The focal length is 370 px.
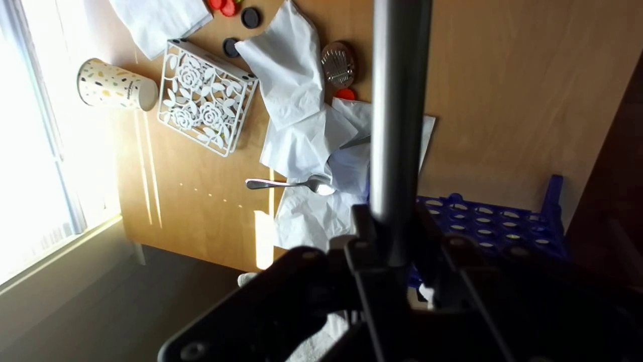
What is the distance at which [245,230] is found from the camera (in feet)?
2.576

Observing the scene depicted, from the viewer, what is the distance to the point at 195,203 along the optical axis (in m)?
0.799

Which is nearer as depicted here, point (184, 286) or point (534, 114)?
point (534, 114)

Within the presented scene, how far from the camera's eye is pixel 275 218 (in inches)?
29.40

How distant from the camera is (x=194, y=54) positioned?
604 millimetres

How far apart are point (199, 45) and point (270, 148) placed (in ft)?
0.695

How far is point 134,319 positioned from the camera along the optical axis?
1.035m

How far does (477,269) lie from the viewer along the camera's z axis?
4.12 inches

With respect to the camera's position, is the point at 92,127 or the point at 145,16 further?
the point at 92,127

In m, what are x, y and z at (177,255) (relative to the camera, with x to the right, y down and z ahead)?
(-0.460, 0.227, 1.157)

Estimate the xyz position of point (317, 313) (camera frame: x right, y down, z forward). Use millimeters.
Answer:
(-2, 43, 121)

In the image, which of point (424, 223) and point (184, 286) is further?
point (184, 286)

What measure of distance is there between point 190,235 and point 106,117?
306 mm

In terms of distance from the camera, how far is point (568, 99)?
500 millimetres

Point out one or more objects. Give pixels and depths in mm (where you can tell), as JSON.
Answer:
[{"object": "spoon", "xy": [319, 184], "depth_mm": 665}, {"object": "towel", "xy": [319, 342]}, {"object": "white metal holder", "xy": [206, 100], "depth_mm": 639}]

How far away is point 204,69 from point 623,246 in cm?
125.5

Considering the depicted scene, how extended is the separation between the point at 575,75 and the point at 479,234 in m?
0.243

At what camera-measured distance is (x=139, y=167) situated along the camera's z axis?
0.806m
